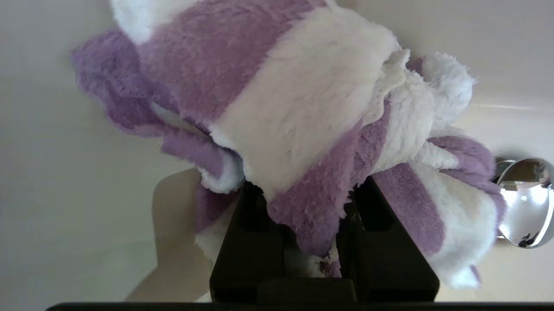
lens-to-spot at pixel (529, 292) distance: 221 mm
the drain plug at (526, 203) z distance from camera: 194 mm
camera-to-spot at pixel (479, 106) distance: 202 mm
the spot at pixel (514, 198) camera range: 196 mm
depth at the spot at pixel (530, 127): 211 mm
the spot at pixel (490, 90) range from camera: 202 mm
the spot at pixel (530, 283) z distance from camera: 221 mm
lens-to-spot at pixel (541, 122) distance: 214 mm
